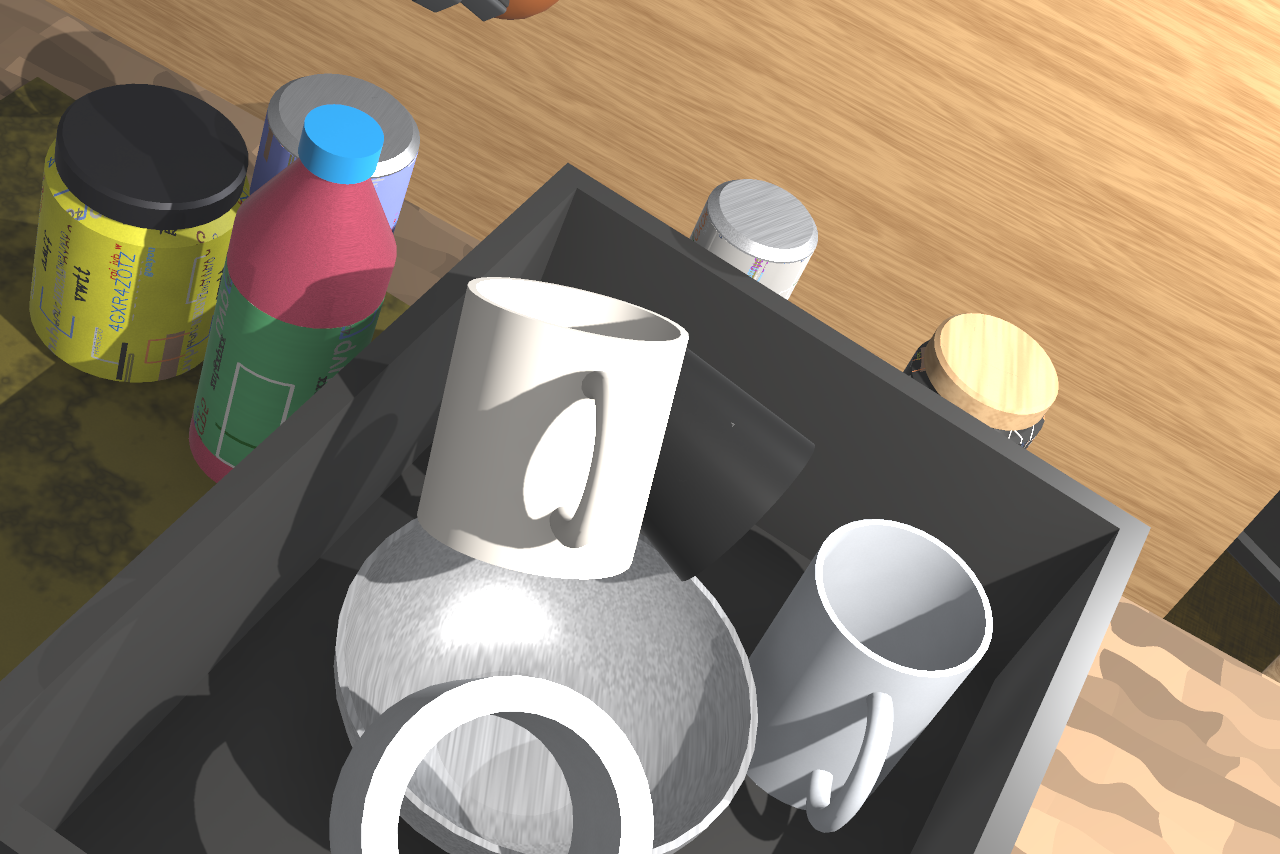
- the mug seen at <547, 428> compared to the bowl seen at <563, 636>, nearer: the mug
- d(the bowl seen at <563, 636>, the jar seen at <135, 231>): 24.3 cm
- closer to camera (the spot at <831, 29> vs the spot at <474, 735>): the spot at <474, 735>
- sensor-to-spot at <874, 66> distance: 116.0 cm
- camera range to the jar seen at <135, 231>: 72.5 cm
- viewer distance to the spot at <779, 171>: 123.6 cm
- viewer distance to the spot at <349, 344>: 71.6 cm
